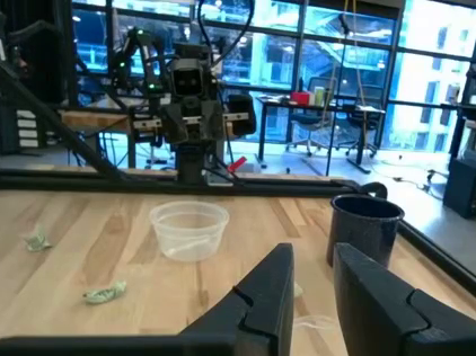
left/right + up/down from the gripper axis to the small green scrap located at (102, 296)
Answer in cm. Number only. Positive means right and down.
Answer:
[-20.9, 17.9]
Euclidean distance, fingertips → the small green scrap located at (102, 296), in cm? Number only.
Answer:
36.3
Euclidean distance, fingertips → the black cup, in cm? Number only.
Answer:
37.6
